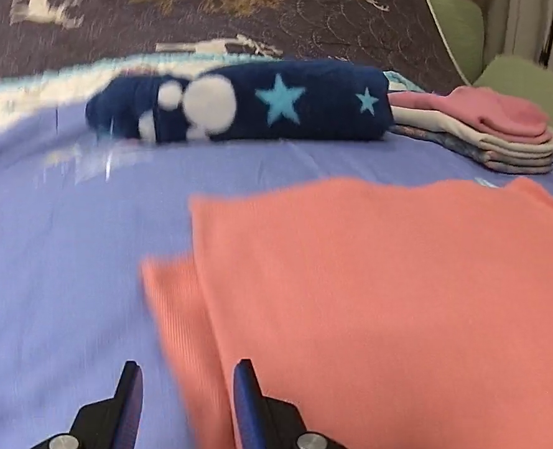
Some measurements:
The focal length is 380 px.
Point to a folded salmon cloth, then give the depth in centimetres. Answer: (412, 295), 22.4 cm
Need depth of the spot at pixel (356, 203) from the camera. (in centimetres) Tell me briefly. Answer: About 29.7 cm from the camera.
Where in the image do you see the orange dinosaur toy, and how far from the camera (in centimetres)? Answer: I can't find the orange dinosaur toy in this picture.
